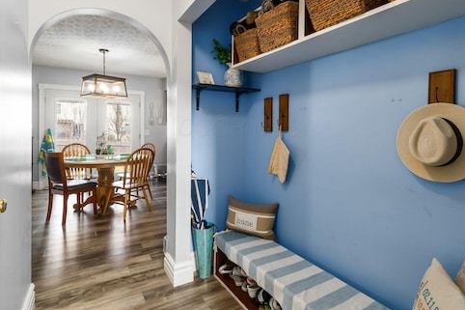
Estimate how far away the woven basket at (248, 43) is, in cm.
198.2
